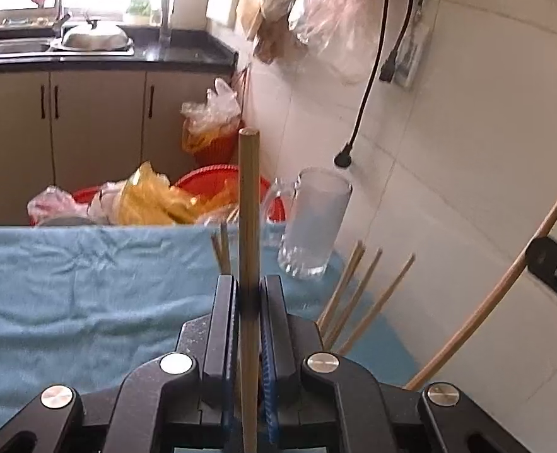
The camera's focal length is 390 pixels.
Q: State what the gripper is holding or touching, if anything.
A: The gripper appears to be holding an upright wooden stick between its black fingers.
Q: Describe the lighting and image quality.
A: Soft indoor light, slightly grainy and soft
Q: Of the spot at (41, 127) and the spot at (495, 282), is the latter farther from the camera? Format: JSON
A: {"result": false}
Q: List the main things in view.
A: Wooden sticks, clear pitcher, blue tablecloth, plastic bags, red basin, cabinets, black countertop, hanging plug, gripper
Q: Which object has the greater depth, the spot at (330, 5) or the black counter at (76, 63)? Format: JSON
A: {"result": "black counter at (76, 63)"}
